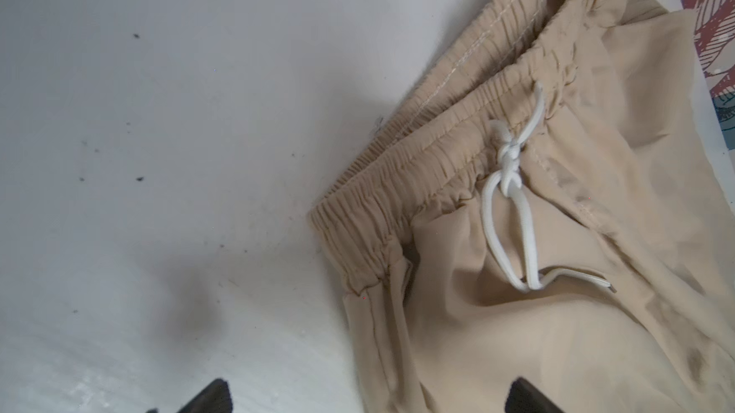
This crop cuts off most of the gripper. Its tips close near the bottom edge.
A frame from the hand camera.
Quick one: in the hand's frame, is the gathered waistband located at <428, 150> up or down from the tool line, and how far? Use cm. up: 5.7 cm
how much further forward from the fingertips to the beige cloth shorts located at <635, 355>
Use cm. 9.5 cm
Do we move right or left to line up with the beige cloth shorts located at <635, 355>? right
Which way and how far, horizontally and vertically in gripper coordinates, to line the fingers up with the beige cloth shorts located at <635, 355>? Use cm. right: 21.5 cm / down: 9.5 cm
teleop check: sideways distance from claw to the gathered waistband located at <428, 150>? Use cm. right: 3.4 cm
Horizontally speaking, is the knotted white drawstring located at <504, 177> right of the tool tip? yep
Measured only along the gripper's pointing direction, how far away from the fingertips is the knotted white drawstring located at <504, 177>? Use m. 0.085 m
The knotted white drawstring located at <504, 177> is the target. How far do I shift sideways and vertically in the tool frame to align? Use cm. right: 7.5 cm / up: 4.4 cm
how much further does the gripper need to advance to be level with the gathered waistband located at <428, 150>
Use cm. 8.7 cm
